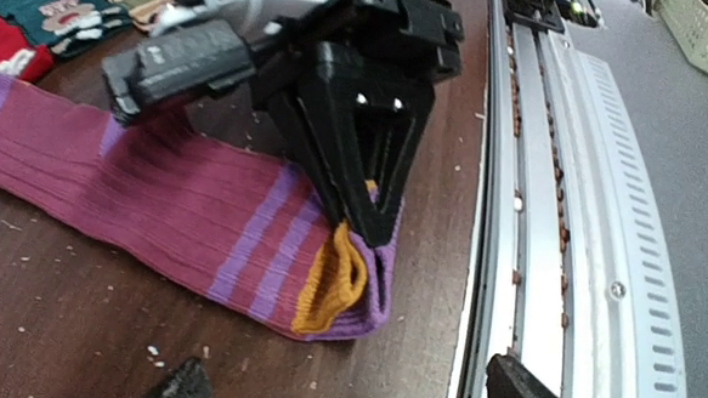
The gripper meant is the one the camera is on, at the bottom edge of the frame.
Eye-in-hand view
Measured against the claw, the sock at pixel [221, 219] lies left.
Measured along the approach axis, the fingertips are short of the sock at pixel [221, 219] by 9.4 cm.
